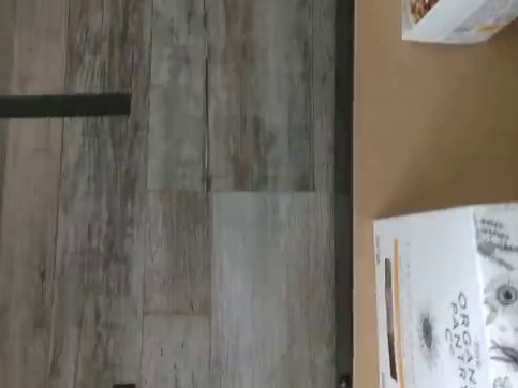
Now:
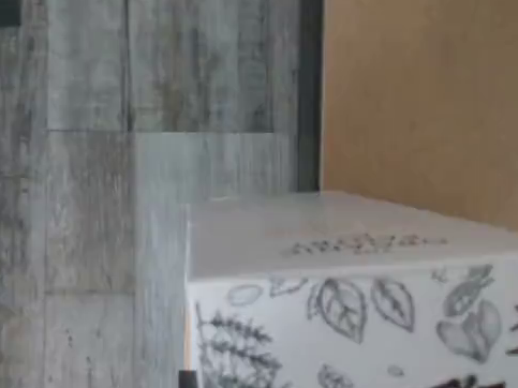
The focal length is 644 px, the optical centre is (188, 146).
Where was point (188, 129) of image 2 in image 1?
[251, 189]
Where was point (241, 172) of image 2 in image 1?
[292, 222]
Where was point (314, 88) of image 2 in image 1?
[346, 160]
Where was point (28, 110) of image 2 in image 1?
[133, 175]
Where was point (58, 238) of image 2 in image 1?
[153, 271]
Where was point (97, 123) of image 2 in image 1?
[183, 185]
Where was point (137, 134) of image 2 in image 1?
[214, 193]
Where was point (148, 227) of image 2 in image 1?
[222, 264]
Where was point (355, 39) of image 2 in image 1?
[376, 122]
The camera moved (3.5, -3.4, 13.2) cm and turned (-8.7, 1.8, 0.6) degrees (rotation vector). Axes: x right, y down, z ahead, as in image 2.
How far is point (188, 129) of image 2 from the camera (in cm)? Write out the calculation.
Match in image 1: (251, 189)
Lens distortion: small
Without the rotation = (251, 189) rotated by (8.7, -1.8, -0.6) degrees = (231, 90)
Parallax in x = 231 - 188 = 43 px
Pixels from centre = 231 - 188 = 43 px
Depth = (focal length * move right - pixels from centre * move ahead) / parallax = (644 * 3.5 - 43 * 13.2) / 43 = (2254 - 567.6) / 43 = 1686.4 / 43 = 39.2 cm
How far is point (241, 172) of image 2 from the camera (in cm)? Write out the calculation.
Match in image 1: (292, 222)
Lens distortion: small
Without the rotation = (292, 222) rotated by (8.7, -1.8, -0.6) degrees = (271, 123)
Parallax in y = 123 - 172 = -49 px
Pixels from centre = 123 - 146 = -23 px
Depth = (focal length * move down - pixels from centre * move ahead) / parallax = (644 * (-3.4) - (-23) * 13.2) / (-49) = (-2189.6 - (-303.6)) / (-49) = -1886 / (-49) = 38.5 cm
